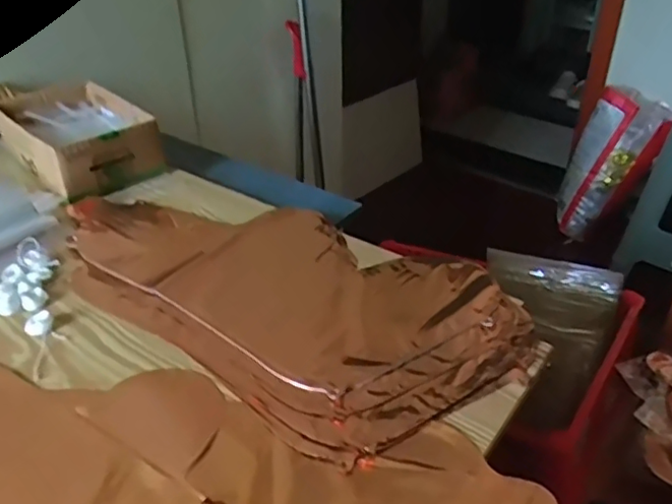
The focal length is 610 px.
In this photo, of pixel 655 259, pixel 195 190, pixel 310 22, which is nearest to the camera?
pixel 195 190

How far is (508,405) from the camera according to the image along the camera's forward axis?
17.43 inches

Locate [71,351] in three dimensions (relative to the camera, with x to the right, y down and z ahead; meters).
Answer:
(-0.215, 0.081, 0.513)

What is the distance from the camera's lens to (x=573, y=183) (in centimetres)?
210.5

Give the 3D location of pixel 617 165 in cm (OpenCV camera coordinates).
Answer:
(95.9, -29.6, 202.8)

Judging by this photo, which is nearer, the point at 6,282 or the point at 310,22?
the point at 6,282

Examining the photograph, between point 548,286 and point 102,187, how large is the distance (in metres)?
0.651

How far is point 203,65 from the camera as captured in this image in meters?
1.381

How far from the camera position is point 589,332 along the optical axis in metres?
0.776

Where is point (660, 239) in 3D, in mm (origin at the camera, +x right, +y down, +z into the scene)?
(975, -38, 1783)

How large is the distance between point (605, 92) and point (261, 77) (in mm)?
1303

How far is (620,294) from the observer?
86.4cm

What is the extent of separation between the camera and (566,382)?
0.724 metres

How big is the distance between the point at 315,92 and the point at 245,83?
6.34 inches

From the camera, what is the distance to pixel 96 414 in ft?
1.479

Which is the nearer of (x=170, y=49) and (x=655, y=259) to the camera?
(x=170, y=49)

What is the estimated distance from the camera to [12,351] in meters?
0.515

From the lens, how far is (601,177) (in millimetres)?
2030

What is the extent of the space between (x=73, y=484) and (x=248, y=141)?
1131 mm

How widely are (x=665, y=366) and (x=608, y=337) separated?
0.103 metres

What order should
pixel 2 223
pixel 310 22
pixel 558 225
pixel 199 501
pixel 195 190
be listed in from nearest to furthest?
pixel 199 501 < pixel 2 223 < pixel 195 190 < pixel 310 22 < pixel 558 225

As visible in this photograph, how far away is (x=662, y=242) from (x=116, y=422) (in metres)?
1.754

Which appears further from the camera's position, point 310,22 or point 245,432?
point 310,22
